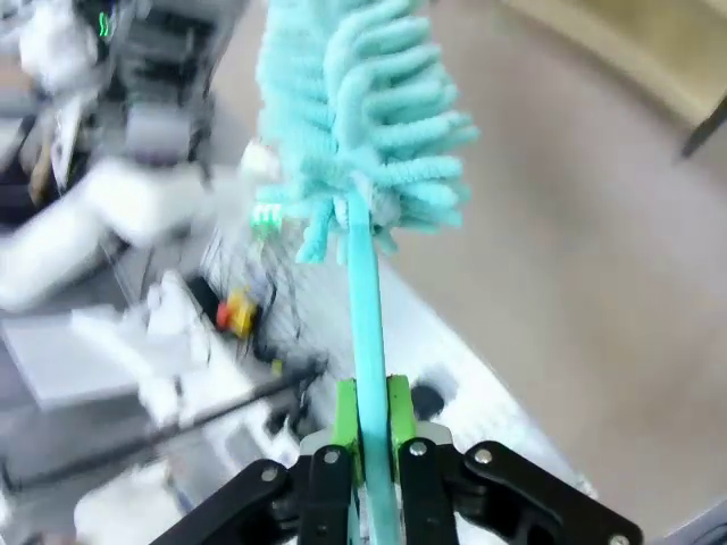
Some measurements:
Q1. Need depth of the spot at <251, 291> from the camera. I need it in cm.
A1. 97.7

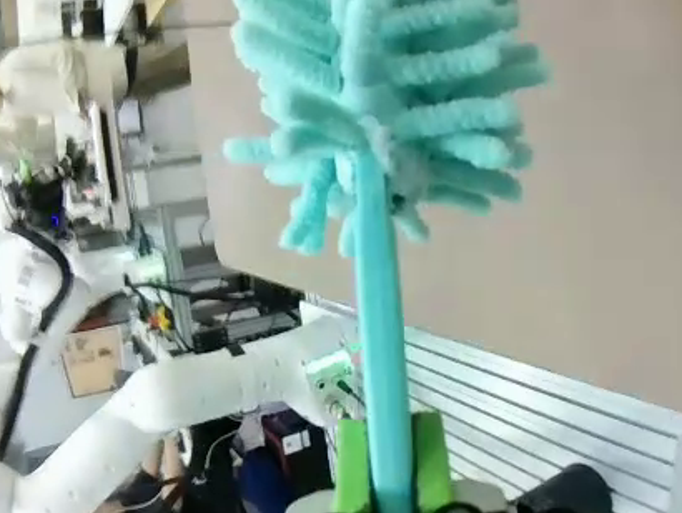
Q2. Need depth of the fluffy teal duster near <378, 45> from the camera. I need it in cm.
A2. 13.9

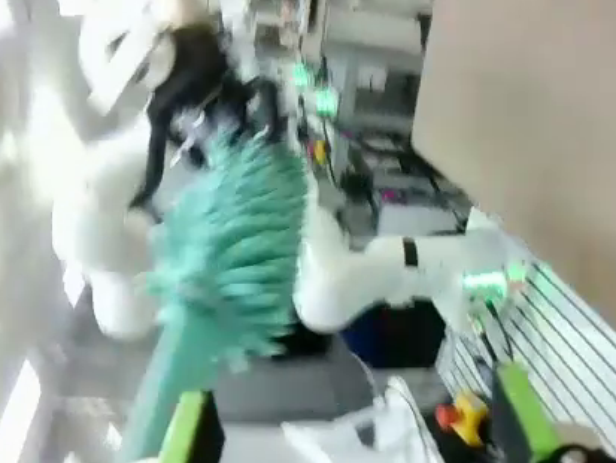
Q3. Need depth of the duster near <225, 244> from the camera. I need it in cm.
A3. 39.4

